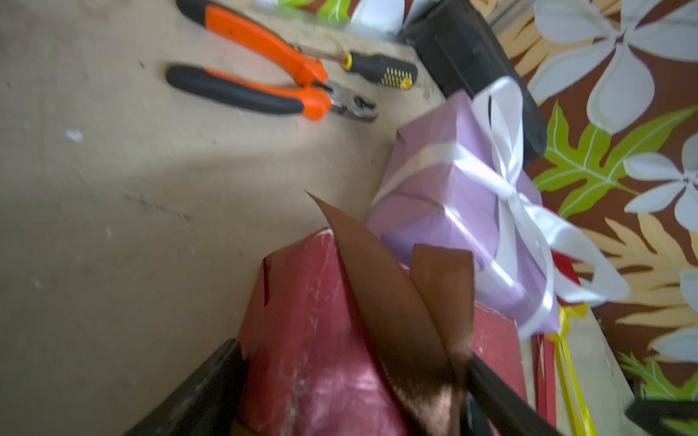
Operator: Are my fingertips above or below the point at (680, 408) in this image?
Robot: Above.
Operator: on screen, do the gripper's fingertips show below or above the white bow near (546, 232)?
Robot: Below.
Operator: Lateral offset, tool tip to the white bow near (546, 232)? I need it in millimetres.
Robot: Right: 138 millimetres.
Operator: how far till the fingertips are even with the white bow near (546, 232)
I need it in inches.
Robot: Around 3.3 inches.
